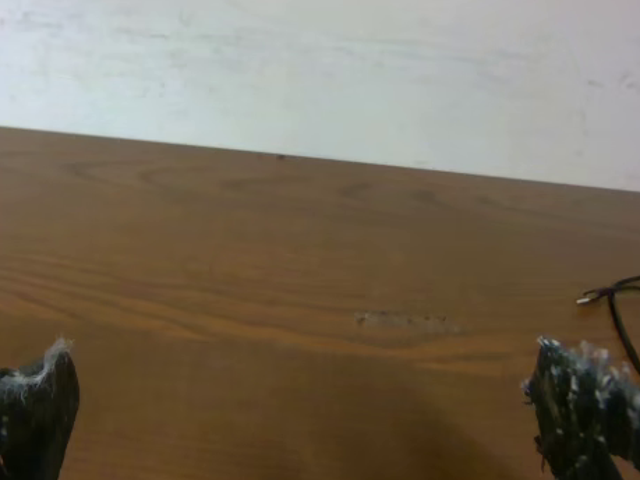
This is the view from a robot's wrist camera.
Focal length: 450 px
Q1. How do point [326, 278] and point [354, 201] compare, which is closer to the camera? Format: JSON
A1. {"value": "point [326, 278]"}

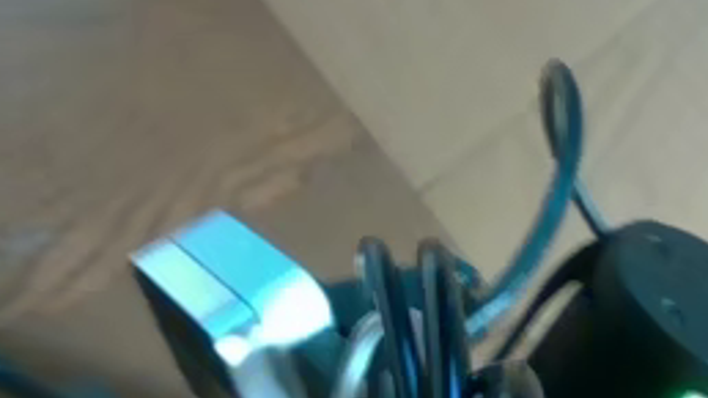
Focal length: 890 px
Q2. How do point [473, 61] and point [45, 61] compare, which is closer to the camera? Format: JSON
A2. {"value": "point [45, 61]"}

